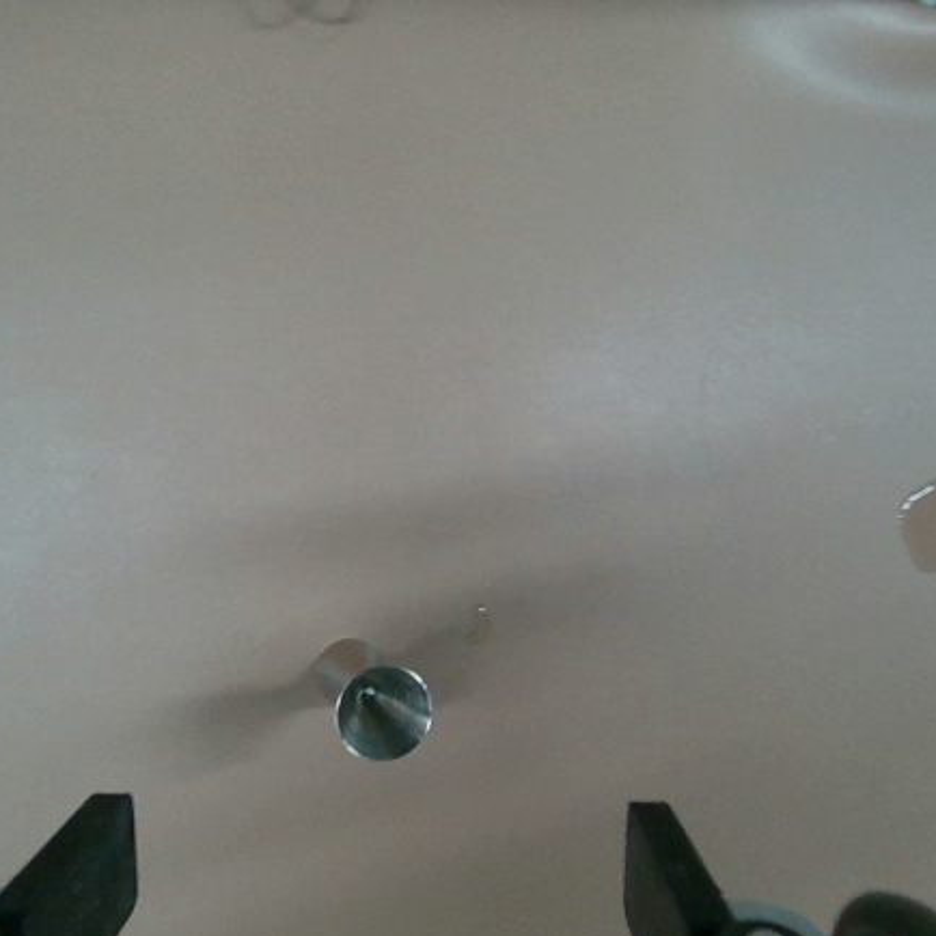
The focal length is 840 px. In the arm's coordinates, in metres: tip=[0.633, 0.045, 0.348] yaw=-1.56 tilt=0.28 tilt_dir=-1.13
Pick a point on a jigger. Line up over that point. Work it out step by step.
Jigger: at (382, 710)
Where the gripper would land: (271, 646)
Offset right in the picture ≈ 0.047 m
Offset up in the picture ≈ -0.022 m
Picture right, in the arm's axes = (cos(yaw), sin(yaw)) = (cos(-1.56), sin(-1.56)) = (0.011, -1.000)
Picture up, in the arm's axes = (-sin(yaw), cos(yaw)) = (1.000, 0.011)
Move = offset right * picture right + offset up * picture up = 0.047 * (0.011, -1.000) + (-0.022) * (1.000, 0.011) = (-0.021, -0.047) m
New position = tip + move = (0.633, 0.045) + (-0.021, -0.047) = (0.612, -0.002) m
Length of the move = sqrt((-0.021)^2 + (-0.047)^2) = 0.051 m
Lined up before the move (within 0.02 m)? 0.051 >= 0.02, so no
